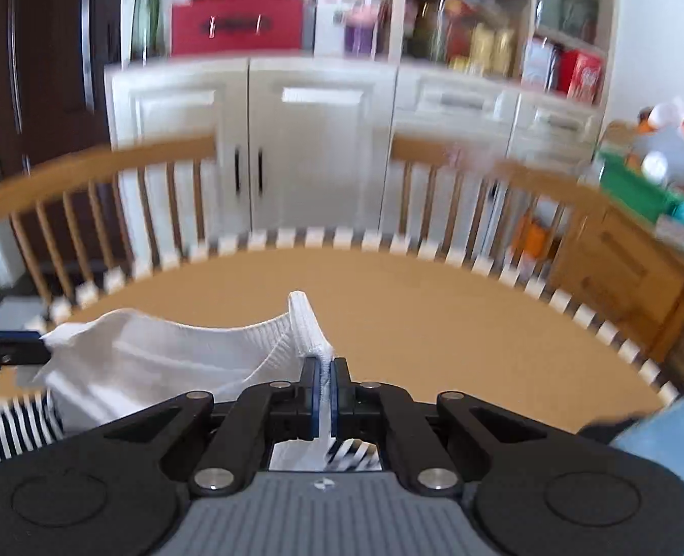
How far away from the viewer does the spot at pixel (453, 10) sit? [cm]
95.2 centimeters
How far away from the viewer does the cabinet @ (319, 151) sit? [cm]
110.6 centimeters
How far away from the viewer does the spot at pixel (281, 162) sit? [cm]
110.9 centimeters
How far away from the viewer does the spot at pixel (533, 403) sit? [cm]
34.9 centimeters
How far away from the viewer does the spot at pixel (563, 30) sit? [cm]
98.9 centimeters
How far away from the viewer does the spot at pixel (5, 289) sit? [cm]
145.8 centimeters
I'd like the distance from the camera to the spot at pixel (373, 157). [cm]
113.7 centimeters
Tell me the distance between the camera and the spot at pixel (597, 129). [cm]
114.8 centimeters
